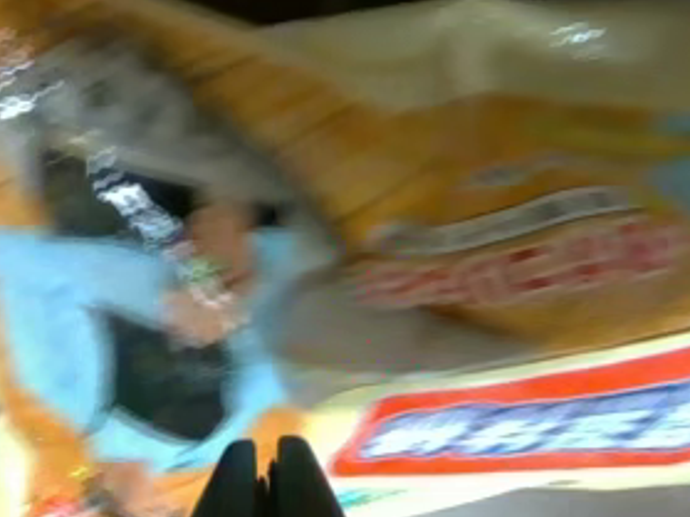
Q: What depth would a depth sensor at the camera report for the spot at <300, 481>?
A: 8.1 centimeters
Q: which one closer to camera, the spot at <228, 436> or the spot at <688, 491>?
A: the spot at <228, 436>
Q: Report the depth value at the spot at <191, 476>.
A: 12.4 centimeters
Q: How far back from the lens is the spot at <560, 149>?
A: 11.9 centimeters
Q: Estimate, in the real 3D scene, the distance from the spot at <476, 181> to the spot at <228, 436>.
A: 5.1 centimeters
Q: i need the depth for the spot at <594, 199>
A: 11.9 centimeters
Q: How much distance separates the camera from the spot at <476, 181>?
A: 11.5 centimeters
